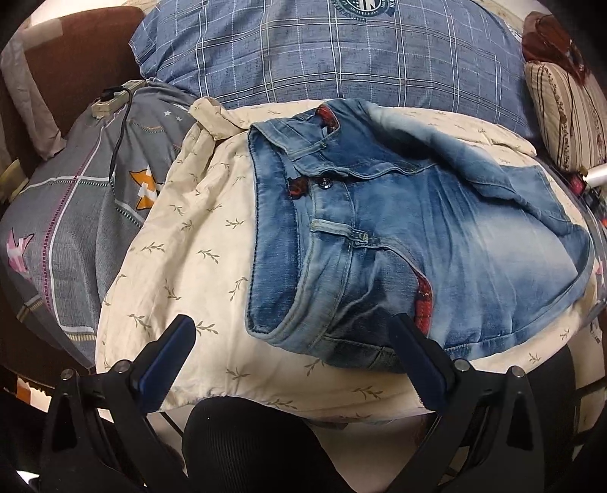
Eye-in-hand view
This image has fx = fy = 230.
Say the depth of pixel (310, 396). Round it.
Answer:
15 cm
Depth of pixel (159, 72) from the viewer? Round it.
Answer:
38 cm
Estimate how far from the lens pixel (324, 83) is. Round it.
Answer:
41 cm
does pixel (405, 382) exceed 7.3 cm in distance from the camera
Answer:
Yes
